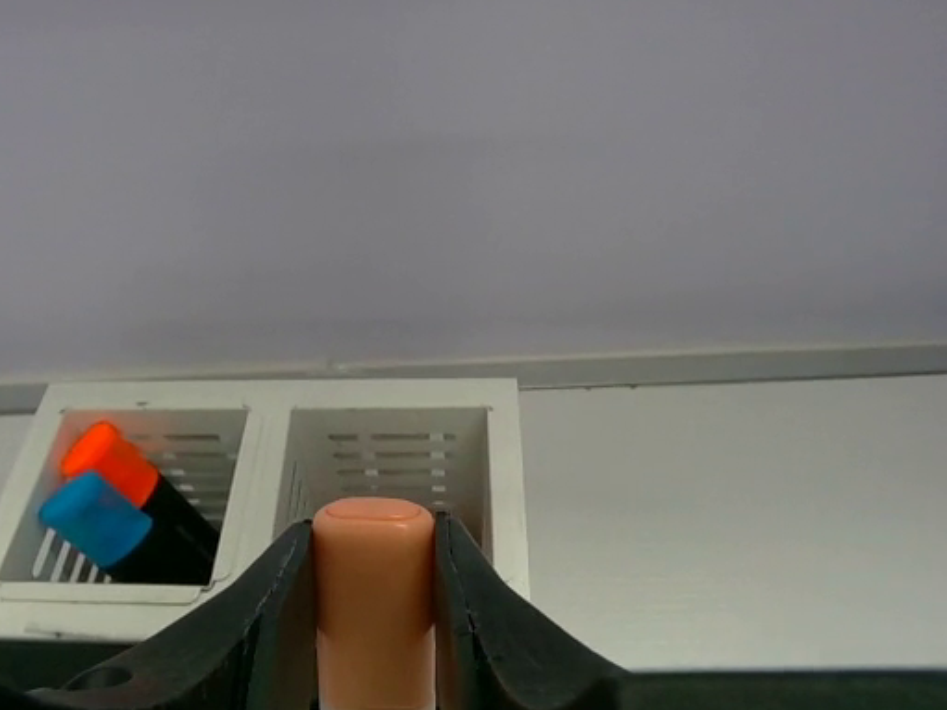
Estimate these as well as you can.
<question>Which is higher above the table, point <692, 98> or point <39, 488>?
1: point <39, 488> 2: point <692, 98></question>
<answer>2</answer>
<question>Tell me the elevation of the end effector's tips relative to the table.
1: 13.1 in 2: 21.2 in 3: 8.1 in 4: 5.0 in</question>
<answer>3</answer>
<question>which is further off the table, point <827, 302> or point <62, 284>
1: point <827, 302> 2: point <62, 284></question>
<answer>2</answer>
